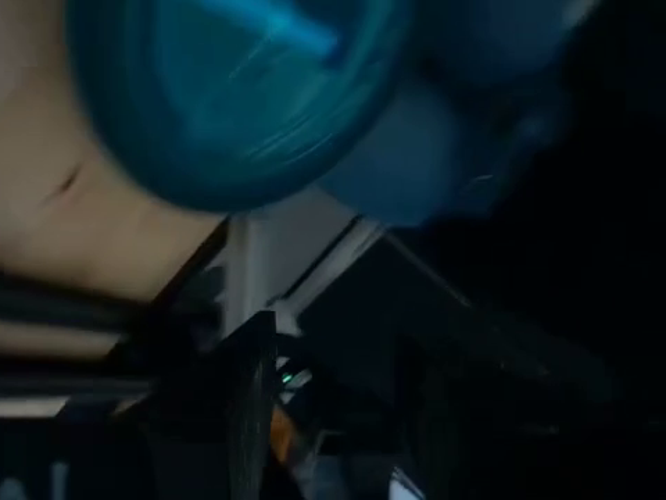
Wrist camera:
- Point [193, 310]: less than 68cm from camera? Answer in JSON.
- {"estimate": true}
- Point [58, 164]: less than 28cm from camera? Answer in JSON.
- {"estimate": true}
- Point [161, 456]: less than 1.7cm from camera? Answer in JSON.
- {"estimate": false}
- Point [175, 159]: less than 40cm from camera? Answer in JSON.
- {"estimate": true}
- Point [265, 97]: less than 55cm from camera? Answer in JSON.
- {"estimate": true}
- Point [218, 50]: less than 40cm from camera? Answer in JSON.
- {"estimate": true}
